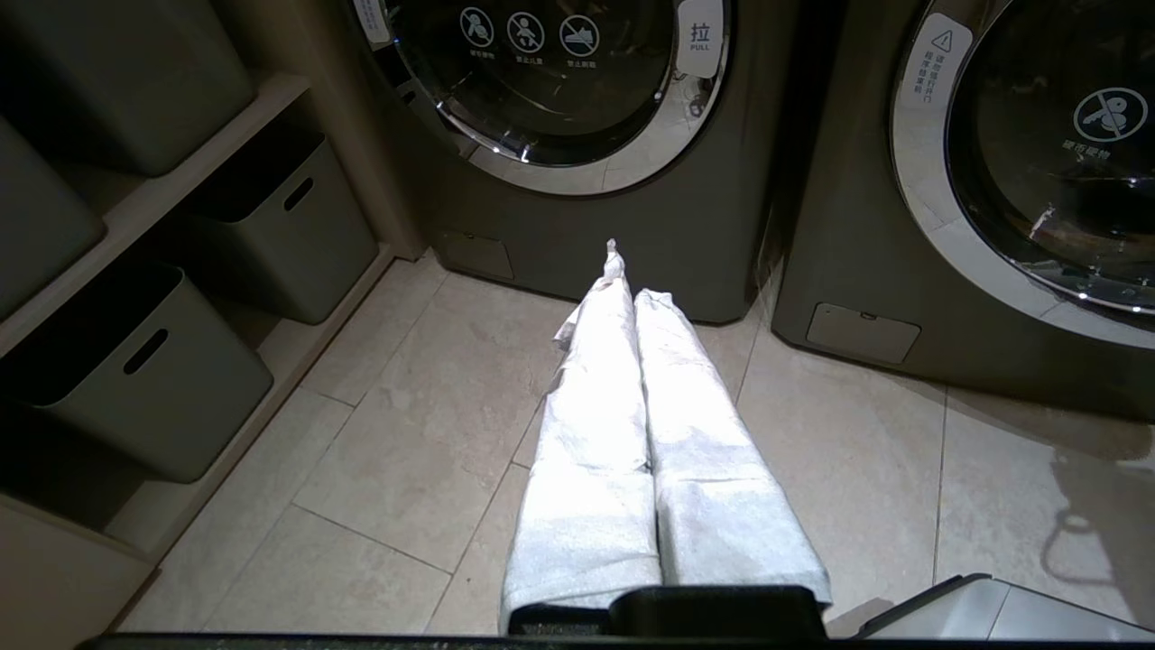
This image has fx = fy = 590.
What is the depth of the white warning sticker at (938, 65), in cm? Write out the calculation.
Actual span ≈ 5.6 cm
Opposite edges: (910, 55), (957, 73)
Span in the image = √((957 − 910)² + (73 − 55)²) = 50 px
Distance = focal length × actual span / span in the image = 590 × 5.6 / 50 = 66.1 cm
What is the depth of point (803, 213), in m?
0.888
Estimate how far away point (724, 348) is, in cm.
113.0
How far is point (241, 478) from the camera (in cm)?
111.3
